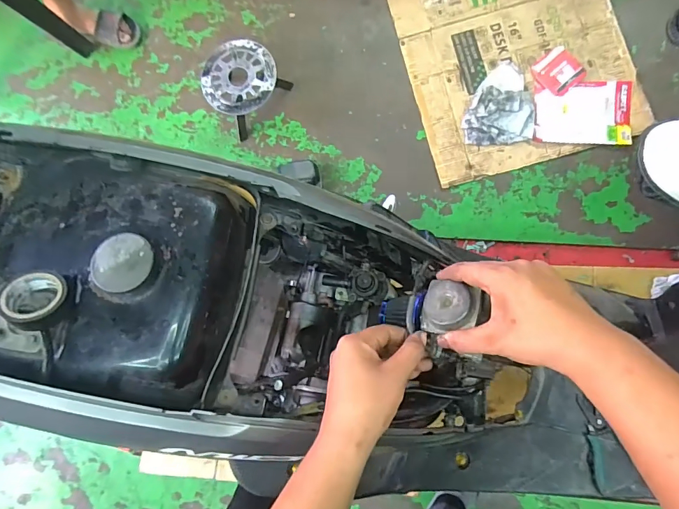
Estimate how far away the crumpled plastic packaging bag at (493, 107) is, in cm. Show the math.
Edge pixels: (501, 61), (501, 145)
Real size ≈ 24.6 cm
Size in pixels = 145 - 61 = 84 px
Focal length ≈ 410 px
Distance from the camera = focal length × real size / size in pixels = 410 × 24.6 / 84 = 120.1 cm
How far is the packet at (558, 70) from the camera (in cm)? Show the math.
Edge pixels: (540, 86), (576, 58)
Real size ≈ 13.4 cm
Size in pixels = √((576 - 540)² + (86 - 58)²) = 46 px
Distance from the camera = focal length × real size / size in pixels = 410 × 13.4 / 46 = 119.4 cm
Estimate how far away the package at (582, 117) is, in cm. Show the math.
Edge pixels: (535, 111), (630, 111)
Real size ≈ 27.5 cm
Size in pixels = 630 - 535 = 95 px
Distance from the camera = focal length × real size / size in pixels = 410 × 27.5 / 95 = 118.7 cm
